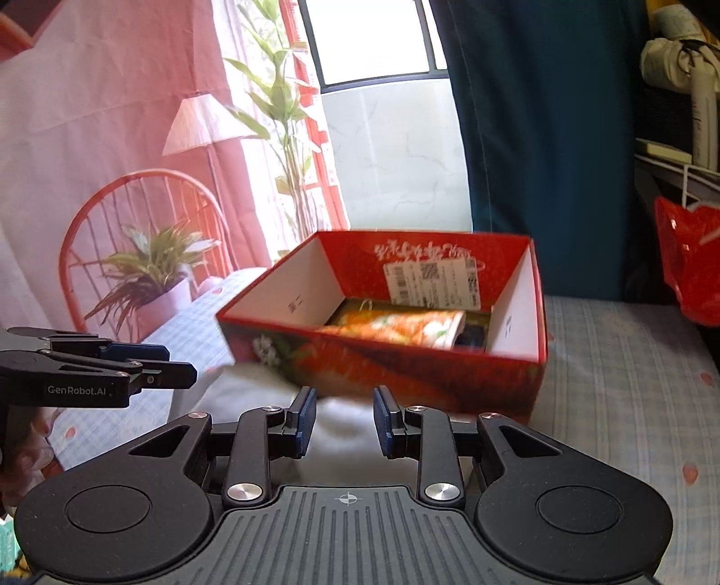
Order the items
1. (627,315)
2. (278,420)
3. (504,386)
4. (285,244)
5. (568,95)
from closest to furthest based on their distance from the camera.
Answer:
(278,420) → (504,386) → (568,95) → (627,315) → (285,244)

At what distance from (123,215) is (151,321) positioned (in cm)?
22.3

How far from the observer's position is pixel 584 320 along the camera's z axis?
409 millimetres

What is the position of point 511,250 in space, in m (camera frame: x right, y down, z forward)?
(0.210, -0.080, 0.378)

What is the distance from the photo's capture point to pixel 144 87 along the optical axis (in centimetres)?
46.6

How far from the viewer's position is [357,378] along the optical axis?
0.283 meters

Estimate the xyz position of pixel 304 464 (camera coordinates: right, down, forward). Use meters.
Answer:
(-0.028, 0.107, 0.225)

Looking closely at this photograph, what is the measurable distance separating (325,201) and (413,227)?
3.911ft

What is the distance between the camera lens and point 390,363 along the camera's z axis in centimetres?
25.6

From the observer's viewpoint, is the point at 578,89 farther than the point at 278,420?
Yes

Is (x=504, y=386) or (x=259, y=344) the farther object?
(x=259, y=344)

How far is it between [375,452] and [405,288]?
0.307 m

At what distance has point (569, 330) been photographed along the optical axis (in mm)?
397

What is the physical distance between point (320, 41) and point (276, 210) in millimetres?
1635

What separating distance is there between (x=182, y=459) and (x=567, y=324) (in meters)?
0.502

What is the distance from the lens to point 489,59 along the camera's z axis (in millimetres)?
344

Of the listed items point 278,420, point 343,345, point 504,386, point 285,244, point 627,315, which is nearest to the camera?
point 278,420

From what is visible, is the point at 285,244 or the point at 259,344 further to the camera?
the point at 285,244

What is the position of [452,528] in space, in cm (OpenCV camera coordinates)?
(1.8, 3.5, 4.5)

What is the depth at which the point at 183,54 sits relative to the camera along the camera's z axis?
509mm

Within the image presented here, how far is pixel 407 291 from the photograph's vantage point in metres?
0.475

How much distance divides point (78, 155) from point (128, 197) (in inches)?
5.49

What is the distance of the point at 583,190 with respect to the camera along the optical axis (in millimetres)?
372
